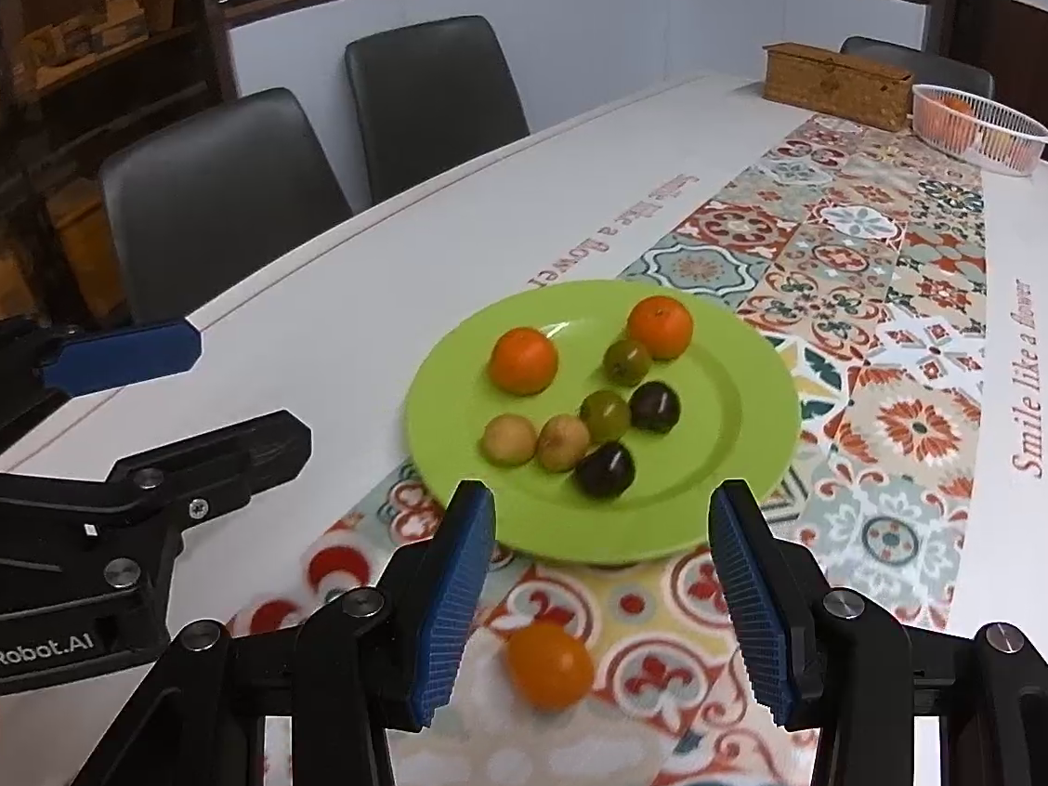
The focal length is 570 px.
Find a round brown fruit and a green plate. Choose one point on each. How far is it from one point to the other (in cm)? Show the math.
Round brown fruit: at (565, 436), depth ≈ 28.1 cm
Green plate: at (740, 411), depth ≈ 31.2 cm
Gap across the image ≈ 9.6 cm
Depth gap = 31.2 − 28.1 = 3.1 cm
Distance = √(gap across the image² + depth gap²) = √(9.6² + 3.1²) = 10.1 cm
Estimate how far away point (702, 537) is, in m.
0.239
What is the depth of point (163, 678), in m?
0.048
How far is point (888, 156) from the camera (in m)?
0.712
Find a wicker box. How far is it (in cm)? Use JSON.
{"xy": [818, 79], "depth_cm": 85.3}
